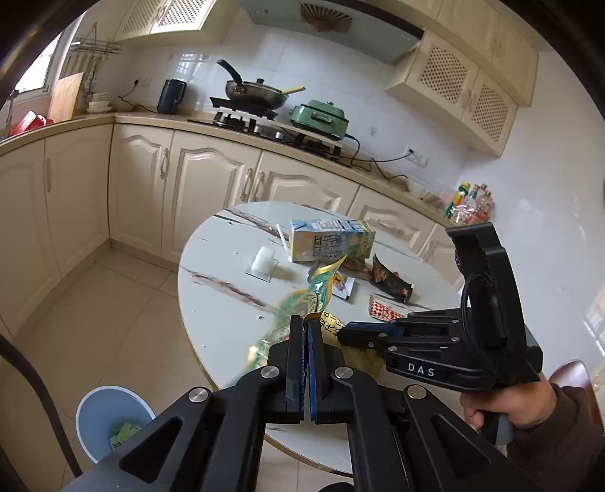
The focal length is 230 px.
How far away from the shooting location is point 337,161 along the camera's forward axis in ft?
3.508

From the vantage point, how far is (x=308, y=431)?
0.164 m

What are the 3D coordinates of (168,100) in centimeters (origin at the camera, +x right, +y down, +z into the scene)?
(-83.1, -101.3, 104.3)

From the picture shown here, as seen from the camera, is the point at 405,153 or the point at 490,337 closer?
the point at 490,337

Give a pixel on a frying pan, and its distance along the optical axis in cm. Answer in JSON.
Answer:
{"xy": [257, 93], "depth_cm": 88.1}

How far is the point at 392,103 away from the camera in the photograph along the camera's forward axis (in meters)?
1.196

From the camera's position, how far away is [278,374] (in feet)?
0.272

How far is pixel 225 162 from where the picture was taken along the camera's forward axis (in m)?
0.897

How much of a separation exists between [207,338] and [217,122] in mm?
1213

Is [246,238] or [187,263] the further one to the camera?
[246,238]

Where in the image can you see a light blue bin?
[110, 420]

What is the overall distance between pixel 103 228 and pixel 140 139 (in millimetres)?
556

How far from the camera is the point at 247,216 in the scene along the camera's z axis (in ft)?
1.426

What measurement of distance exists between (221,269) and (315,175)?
74.4 cm

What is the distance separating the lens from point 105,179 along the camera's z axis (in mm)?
863

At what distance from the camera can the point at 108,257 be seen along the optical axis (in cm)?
105.4

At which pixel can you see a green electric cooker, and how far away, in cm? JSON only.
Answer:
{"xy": [321, 117], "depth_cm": 87.0}

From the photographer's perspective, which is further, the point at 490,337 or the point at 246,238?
the point at 246,238

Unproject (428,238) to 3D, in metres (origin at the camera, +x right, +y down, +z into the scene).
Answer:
(0.614, -0.129, 1.063)

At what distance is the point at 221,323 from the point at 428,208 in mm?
1101
